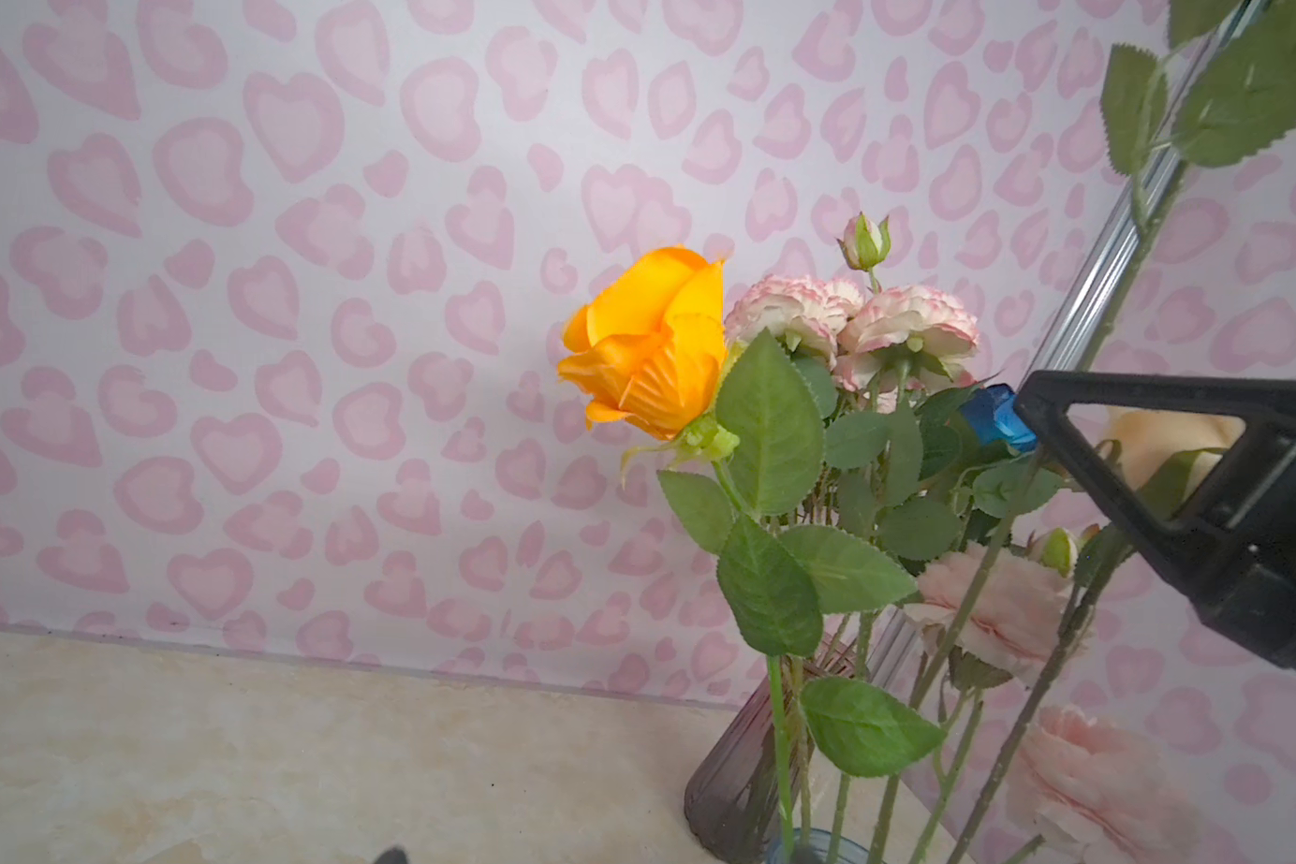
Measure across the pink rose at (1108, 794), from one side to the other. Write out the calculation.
Real size ≈ 5.8 cm
Edges: (1065, 852), (1149, 741)
Size in pixels = √((1149 - 1065)² + (852 - 741)²) = 139 px
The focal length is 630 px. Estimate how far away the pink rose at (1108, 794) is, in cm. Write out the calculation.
Distance from the camera = focal length · real size / size in pixels = 630 · 5.8 / 139 = 26.3 cm
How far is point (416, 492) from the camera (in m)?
0.65
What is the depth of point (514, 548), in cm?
71.0
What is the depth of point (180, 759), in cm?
49.6
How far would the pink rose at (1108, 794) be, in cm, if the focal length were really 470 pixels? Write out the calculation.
Distance from the camera = focal length · real size / size in pixels = 470 · 5.8 / 139 = 19.6 cm
